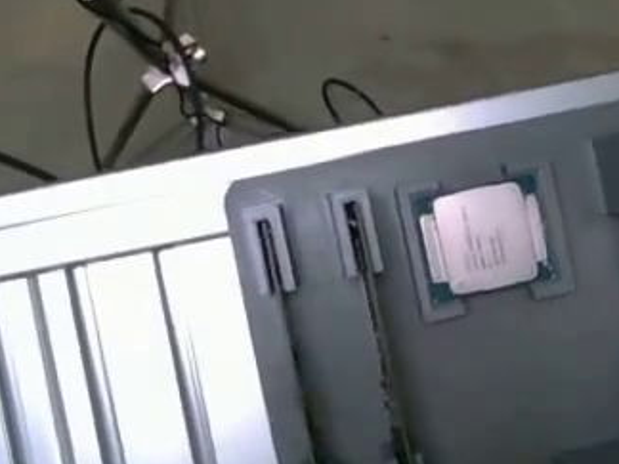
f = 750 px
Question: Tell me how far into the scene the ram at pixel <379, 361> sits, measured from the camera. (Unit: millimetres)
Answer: 322 millimetres.

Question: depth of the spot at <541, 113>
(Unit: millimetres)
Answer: 330 millimetres.

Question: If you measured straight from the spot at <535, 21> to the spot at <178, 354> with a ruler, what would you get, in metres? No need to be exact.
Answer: 1.04 metres.

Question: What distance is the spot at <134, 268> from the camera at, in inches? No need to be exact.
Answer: 13 inches.

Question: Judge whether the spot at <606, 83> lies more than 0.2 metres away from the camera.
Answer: Yes.

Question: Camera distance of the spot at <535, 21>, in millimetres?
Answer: 1197 millimetres.

